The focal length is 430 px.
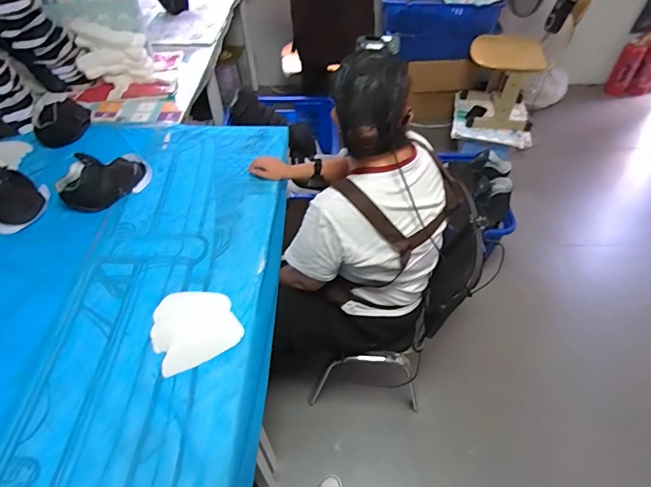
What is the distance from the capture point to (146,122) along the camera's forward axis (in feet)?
5.316

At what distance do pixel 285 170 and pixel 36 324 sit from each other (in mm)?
809

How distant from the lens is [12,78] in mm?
1504

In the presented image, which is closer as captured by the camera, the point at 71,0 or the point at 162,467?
the point at 162,467

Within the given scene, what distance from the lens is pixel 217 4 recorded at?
2.350 metres

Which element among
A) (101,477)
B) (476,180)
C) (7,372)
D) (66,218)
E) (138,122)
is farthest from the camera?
(476,180)

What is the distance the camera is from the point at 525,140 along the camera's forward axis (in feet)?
7.924

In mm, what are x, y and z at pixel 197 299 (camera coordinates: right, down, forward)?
(-328, 142, 1104)

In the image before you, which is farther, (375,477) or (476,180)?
(476,180)

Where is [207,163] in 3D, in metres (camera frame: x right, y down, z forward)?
(-0.402, -0.272, 1.469)

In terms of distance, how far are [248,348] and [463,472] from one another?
97.8 cm

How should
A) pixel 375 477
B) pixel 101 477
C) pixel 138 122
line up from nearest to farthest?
pixel 101 477 → pixel 375 477 → pixel 138 122

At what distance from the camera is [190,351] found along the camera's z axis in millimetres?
1010

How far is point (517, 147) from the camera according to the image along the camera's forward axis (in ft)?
7.881

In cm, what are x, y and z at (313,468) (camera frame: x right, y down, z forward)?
(-4.1, 79.1, 151.1)

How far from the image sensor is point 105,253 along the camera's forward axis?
47.43 inches

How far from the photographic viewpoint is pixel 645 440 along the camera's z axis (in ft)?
5.340

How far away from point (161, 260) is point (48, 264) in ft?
1.042

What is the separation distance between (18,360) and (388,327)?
94.2 centimetres

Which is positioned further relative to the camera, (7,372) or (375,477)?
(375,477)

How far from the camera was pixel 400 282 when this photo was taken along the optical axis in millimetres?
1150

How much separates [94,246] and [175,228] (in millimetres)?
227

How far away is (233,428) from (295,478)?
2.456 feet
